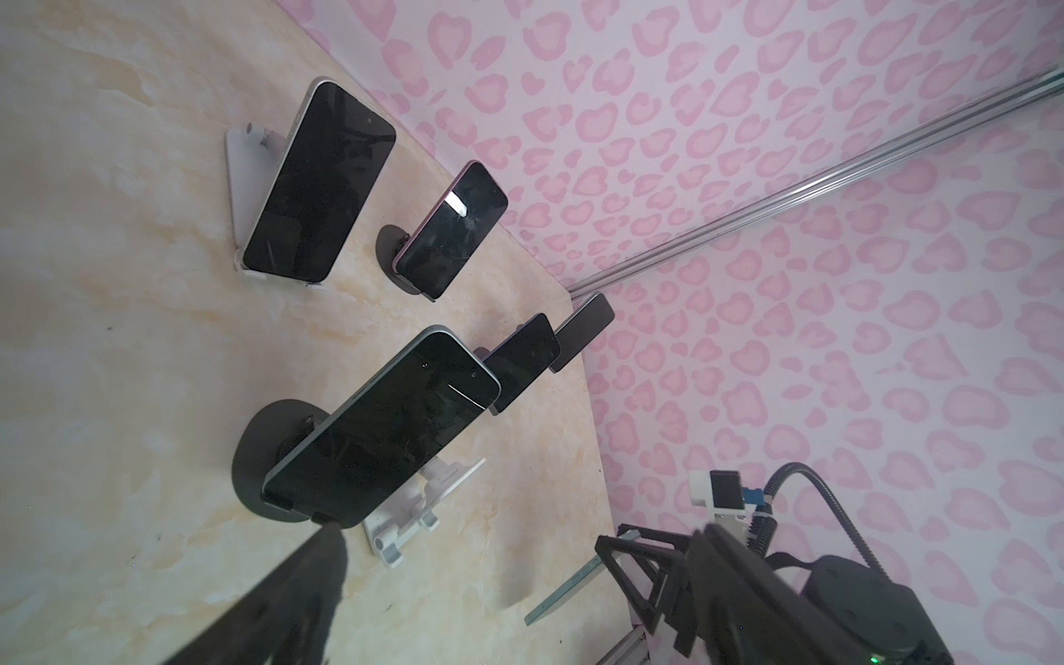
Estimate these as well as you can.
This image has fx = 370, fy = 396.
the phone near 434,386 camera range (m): 0.23
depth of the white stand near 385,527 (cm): 33
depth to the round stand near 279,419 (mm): 286
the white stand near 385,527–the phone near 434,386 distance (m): 0.17
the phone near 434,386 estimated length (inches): 6
